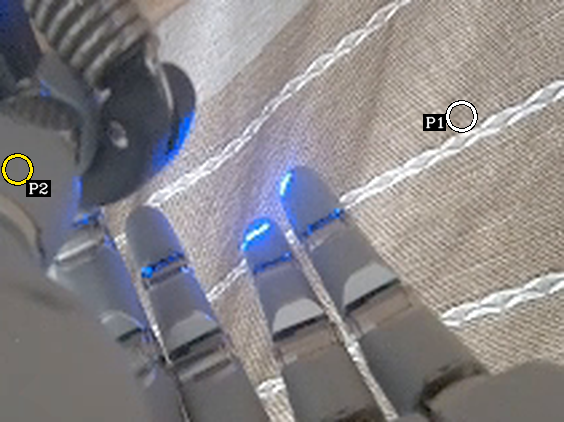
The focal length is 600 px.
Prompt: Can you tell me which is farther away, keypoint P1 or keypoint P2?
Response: Keypoint P1

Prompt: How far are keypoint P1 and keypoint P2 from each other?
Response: About 0.392m

